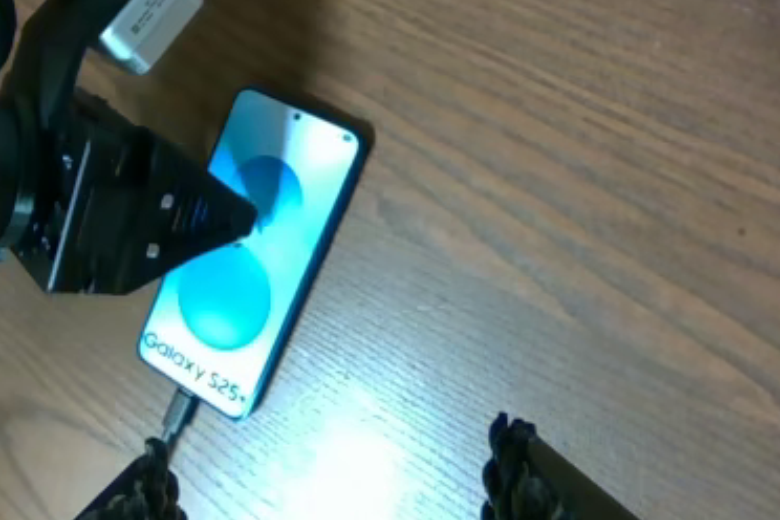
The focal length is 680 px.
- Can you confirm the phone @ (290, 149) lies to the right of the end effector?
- No.
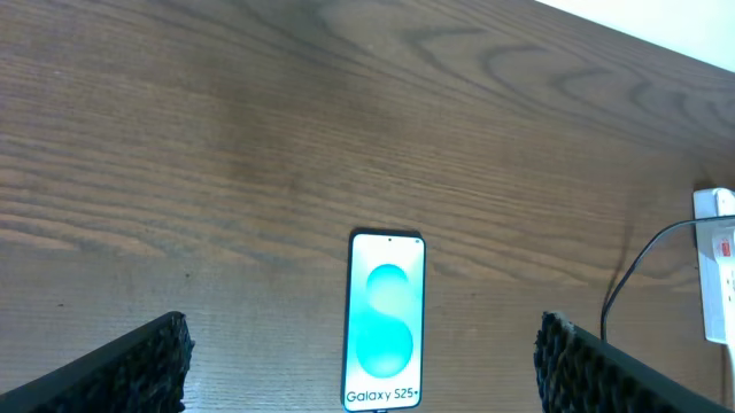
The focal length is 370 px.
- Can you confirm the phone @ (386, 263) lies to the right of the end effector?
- Yes.
